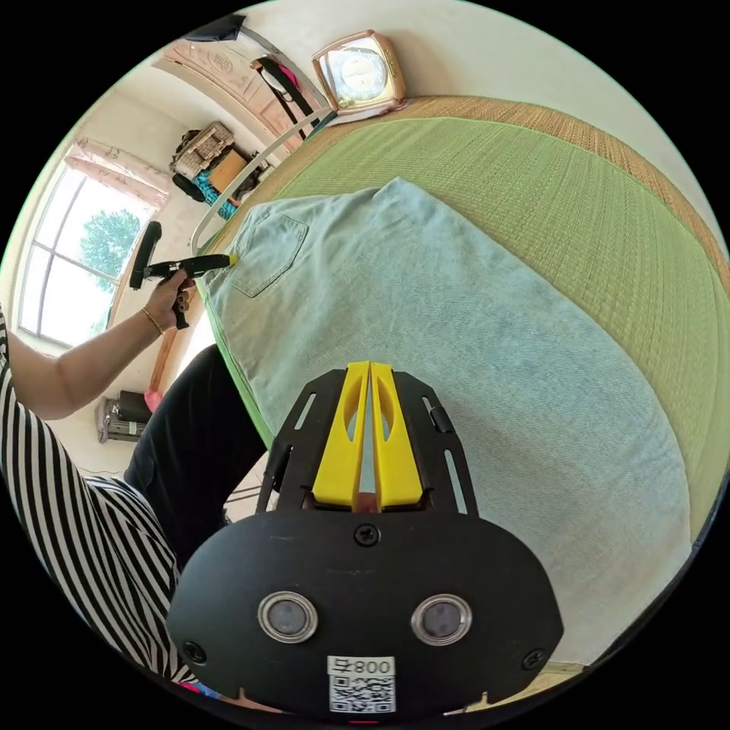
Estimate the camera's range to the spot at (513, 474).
I'd say 11.5 centimeters.

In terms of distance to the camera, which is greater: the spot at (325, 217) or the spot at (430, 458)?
I'd go with the spot at (325, 217).

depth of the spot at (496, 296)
Maybe 14.5 centimeters.

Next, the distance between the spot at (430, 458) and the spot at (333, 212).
I'd say 31.7 centimeters.

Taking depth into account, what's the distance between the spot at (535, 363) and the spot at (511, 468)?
Somewhere around 7.5 centimeters.

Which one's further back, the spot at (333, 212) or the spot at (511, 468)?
The spot at (333, 212) lies farther out.

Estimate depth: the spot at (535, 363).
About 12.3 centimeters.

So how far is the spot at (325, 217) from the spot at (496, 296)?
~25.3 centimeters

